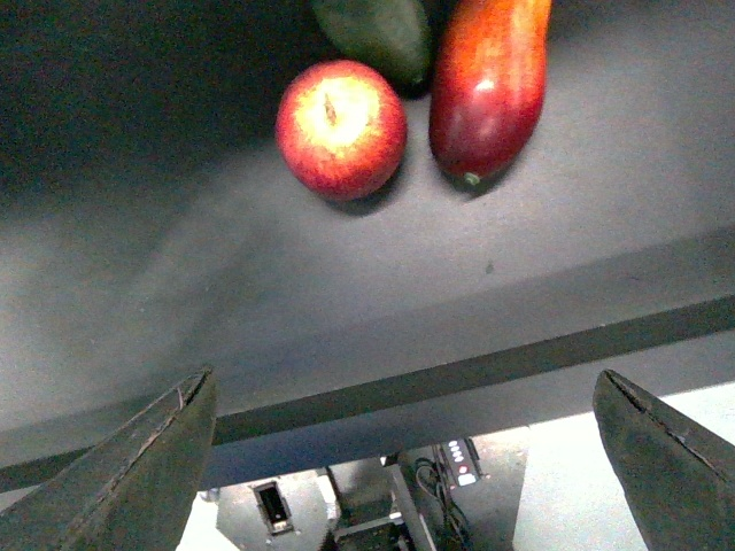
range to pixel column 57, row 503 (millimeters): 61
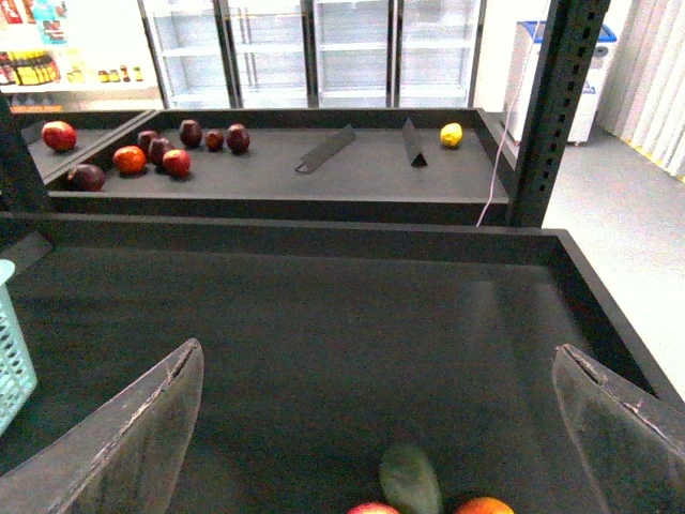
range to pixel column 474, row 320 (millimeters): 695
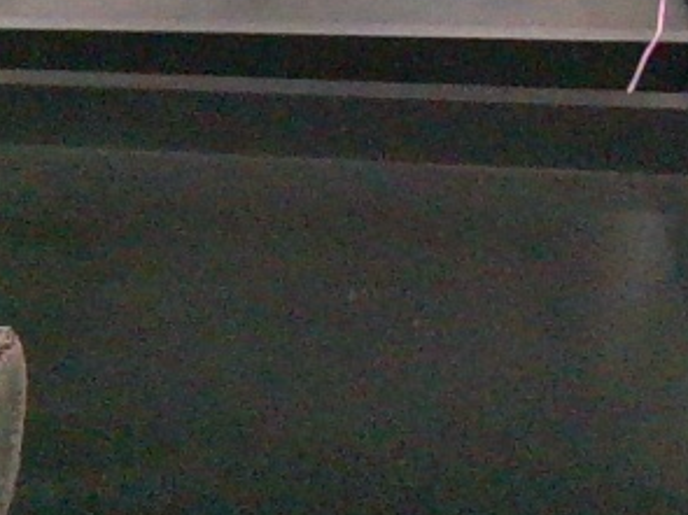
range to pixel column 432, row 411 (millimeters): 621
